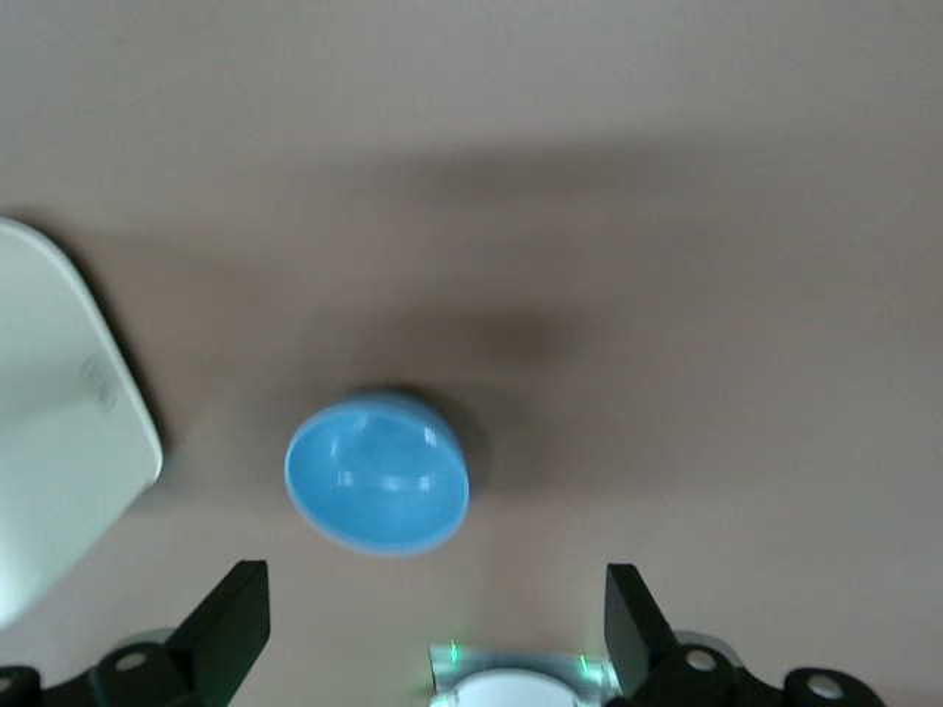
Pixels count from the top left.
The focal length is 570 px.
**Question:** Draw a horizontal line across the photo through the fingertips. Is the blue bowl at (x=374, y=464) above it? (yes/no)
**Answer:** Yes

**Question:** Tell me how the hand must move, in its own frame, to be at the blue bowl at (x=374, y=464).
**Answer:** Left: 7.3 centimeters; down: 5.0 centimeters; forward: 29.9 centimeters

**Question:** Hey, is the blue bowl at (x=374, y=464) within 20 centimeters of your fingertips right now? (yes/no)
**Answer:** No

